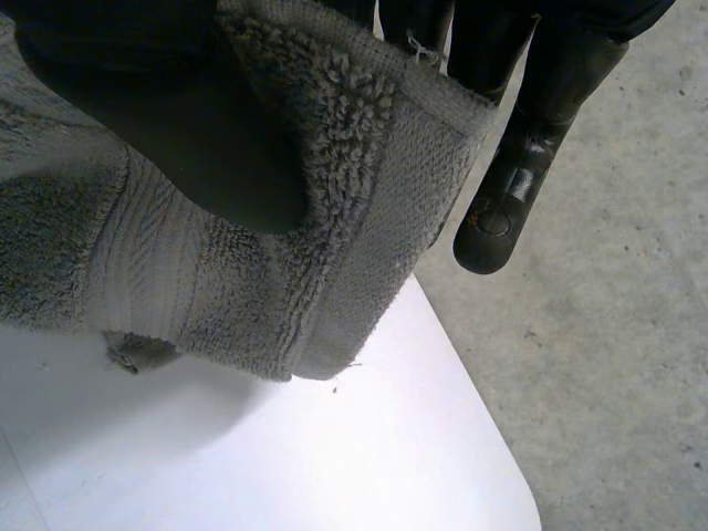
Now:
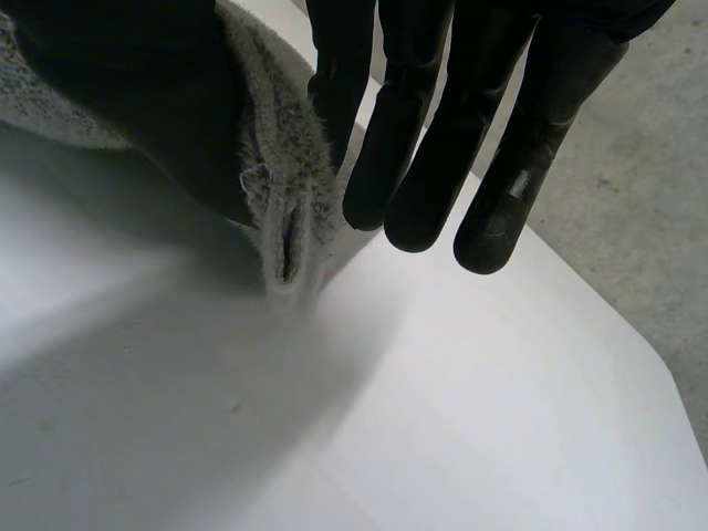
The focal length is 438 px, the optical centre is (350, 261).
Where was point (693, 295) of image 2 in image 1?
[578, 459]
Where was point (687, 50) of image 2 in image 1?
[626, 247]
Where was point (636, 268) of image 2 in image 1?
[538, 419]
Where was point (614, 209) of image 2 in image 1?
[533, 361]
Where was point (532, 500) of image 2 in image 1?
out of view
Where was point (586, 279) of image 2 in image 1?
[493, 414]
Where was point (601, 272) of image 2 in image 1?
[507, 413]
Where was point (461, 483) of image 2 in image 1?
out of view
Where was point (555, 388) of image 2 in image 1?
out of view
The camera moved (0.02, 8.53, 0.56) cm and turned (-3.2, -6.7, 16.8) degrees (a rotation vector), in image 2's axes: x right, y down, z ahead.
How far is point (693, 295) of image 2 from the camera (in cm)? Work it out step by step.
In image 1: (578, 459)
Lens distortion: small
With the camera's turn undone = (578, 459) rotated by (3.2, 6.7, -16.8) degrees = (690, 359)
Shift in y = 359 - 295 = 64 px
Pixels from centre = 359 - 261 = 98 px
Depth = (focal length × move down - pixels from centre × move ahead) / shift = (438 × 8.53 - 98 × 0.56) / 64 = (3736.14 - 54.88) / 64 = 3681.26 / 64 = 57.5 cm
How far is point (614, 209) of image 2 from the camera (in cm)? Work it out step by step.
In image 1: (533, 361)
Lens distortion: small
With the camera's turn undone = (533, 361) rotated by (3.2, 6.7, -16.8) degrees = (613, 274)
Shift in y = 274 - 209 = 65 px
Pixels from centre = 274 - 261 = 13 px
Depth = (focal length × move down - pixels from centre × move ahead) / shift = (438 × 8.53 - 13 × 0.56) / 65 = (3736.14 - 7.28) / 65 = 3728.86 / 65 = 57.4 cm
